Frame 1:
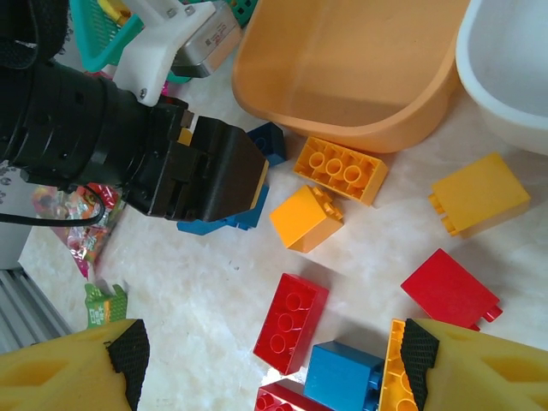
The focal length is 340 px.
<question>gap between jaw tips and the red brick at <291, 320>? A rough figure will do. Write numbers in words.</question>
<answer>fifteen centimetres</answer>
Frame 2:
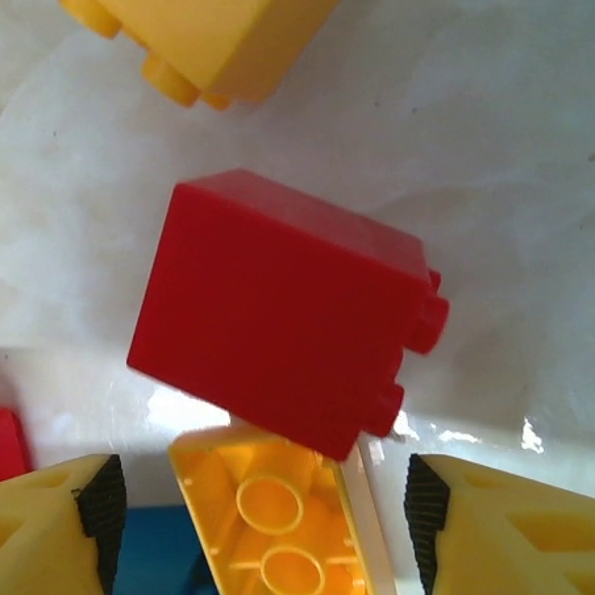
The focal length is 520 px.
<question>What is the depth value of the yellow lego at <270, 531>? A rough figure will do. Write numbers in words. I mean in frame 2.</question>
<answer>ten centimetres</answer>
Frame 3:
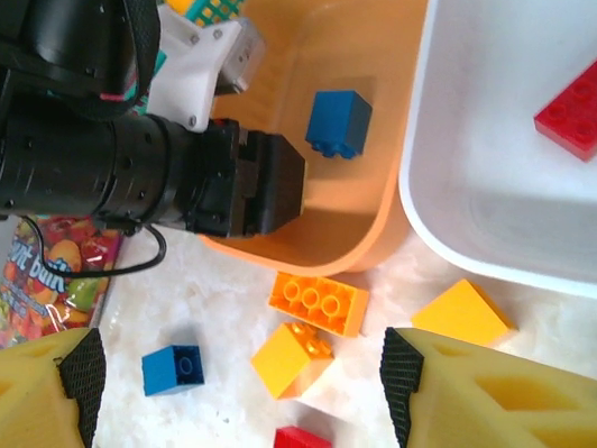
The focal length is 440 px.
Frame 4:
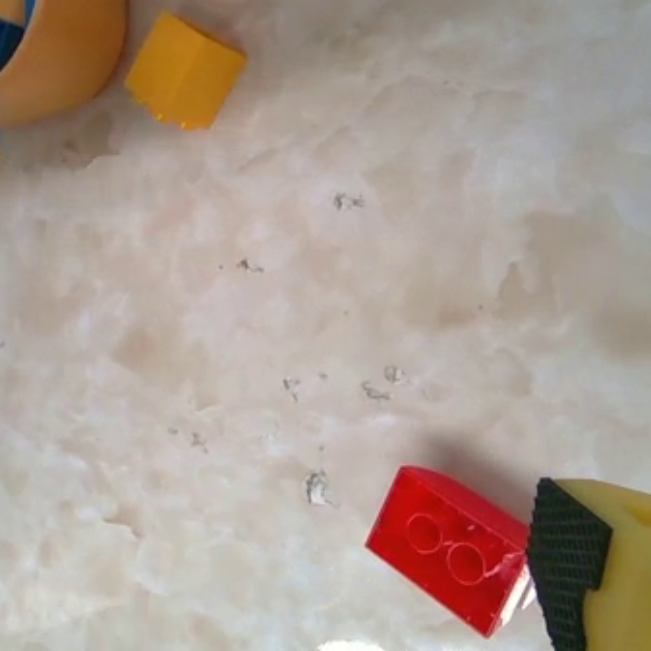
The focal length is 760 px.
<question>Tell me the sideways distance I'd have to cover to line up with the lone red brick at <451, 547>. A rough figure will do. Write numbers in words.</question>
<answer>right by seven centimetres</answer>
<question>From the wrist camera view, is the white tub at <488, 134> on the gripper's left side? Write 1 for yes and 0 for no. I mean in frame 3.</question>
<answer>0</answer>
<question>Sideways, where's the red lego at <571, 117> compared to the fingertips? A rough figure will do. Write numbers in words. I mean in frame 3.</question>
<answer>right by seventeen centimetres</answer>
